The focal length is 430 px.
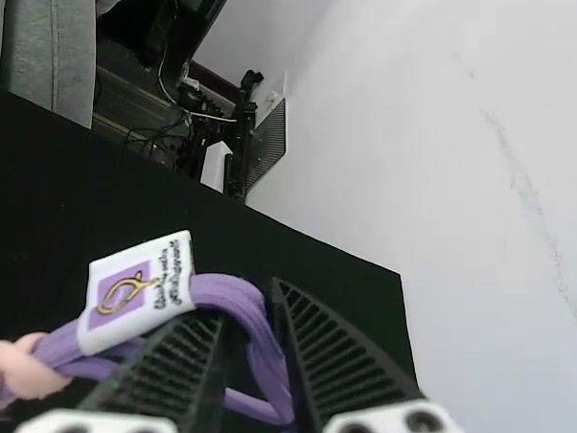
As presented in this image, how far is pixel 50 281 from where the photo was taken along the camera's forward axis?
14.52 inches

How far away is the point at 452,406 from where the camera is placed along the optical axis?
44.8 centimetres

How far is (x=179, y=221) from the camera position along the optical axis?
0.475 metres

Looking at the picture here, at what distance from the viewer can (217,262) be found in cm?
47.4

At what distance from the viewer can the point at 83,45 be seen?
564 mm

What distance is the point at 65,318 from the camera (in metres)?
0.361

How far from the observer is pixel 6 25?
1.613 feet

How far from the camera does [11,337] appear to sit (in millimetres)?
333

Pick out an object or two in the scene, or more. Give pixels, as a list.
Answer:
- white label tag [138, 282]
